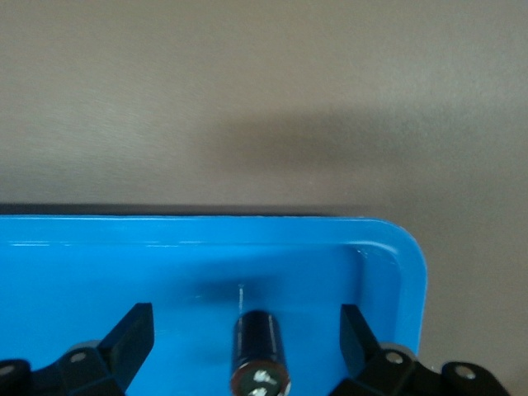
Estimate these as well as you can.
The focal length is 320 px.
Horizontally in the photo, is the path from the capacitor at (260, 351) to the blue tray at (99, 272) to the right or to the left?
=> left
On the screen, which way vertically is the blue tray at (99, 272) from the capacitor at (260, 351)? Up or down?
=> up
